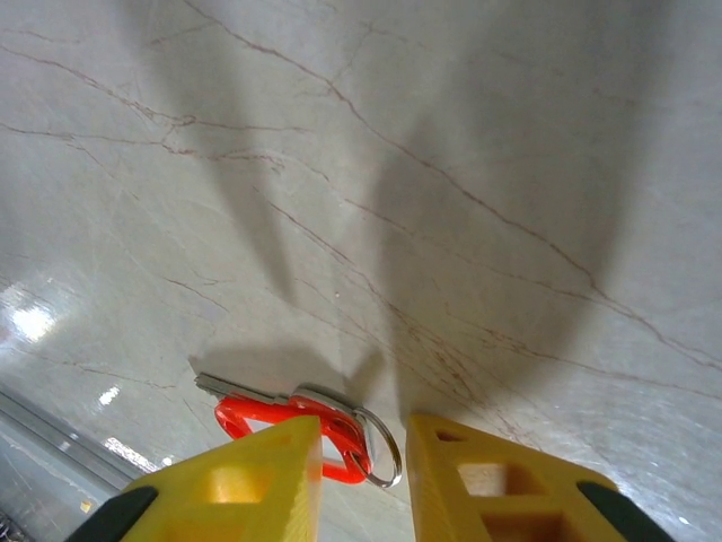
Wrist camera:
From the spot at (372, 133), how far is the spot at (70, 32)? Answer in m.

0.059

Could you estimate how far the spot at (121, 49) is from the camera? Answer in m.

0.074

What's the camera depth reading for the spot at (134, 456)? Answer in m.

0.189

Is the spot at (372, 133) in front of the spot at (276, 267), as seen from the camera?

yep

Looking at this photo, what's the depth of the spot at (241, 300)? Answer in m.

0.096

